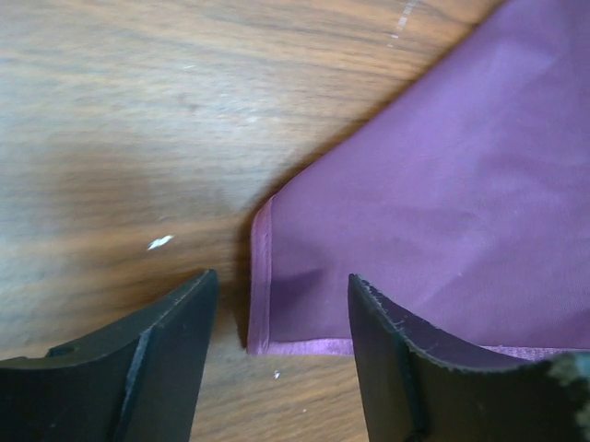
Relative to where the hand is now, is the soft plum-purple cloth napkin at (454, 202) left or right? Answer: right
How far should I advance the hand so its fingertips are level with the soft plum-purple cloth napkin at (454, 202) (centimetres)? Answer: 5.5
